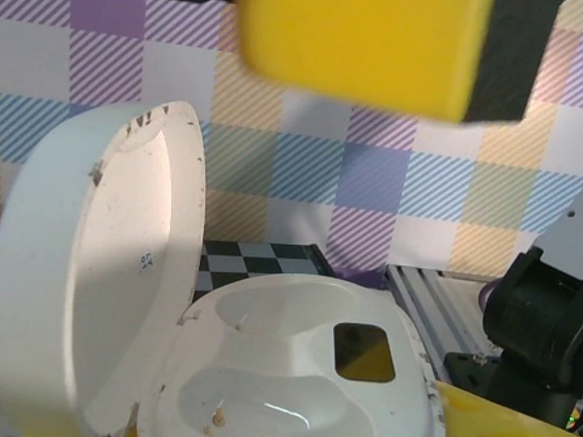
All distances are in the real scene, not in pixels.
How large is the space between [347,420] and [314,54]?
5.1cm

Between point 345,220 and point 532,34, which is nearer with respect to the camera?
point 532,34

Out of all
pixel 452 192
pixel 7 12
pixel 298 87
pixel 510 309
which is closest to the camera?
pixel 298 87

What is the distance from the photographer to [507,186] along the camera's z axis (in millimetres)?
694

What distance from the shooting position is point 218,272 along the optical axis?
53.1cm

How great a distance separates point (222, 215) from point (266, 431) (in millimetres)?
635

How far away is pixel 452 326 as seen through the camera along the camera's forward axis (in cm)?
58.3

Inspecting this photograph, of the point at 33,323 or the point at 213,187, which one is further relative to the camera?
the point at 213,187

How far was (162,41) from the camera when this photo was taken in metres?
0.615

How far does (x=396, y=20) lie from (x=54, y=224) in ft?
0.175

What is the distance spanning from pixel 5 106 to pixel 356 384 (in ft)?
2.273

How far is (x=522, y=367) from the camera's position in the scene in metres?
0.388

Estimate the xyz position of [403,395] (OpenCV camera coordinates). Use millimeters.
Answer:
(15, 23, 67)

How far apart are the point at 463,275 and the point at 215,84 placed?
16.87 inches

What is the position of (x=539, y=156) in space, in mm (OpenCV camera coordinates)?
(331, -83, 684)

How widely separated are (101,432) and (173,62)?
61.3 centimetres

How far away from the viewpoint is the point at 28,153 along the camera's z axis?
655 mm

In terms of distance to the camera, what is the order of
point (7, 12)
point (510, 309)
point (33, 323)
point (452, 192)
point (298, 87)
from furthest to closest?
point (452, 192) > point (7, 12) > point (510, 309) > point (298, 87) > point (33, 323)

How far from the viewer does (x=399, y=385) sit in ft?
0.225

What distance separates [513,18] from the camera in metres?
0.079

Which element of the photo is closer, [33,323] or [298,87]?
[33,323]

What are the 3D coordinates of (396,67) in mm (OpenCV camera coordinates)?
(16, -23, 78)

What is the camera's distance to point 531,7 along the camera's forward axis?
0.266 ft
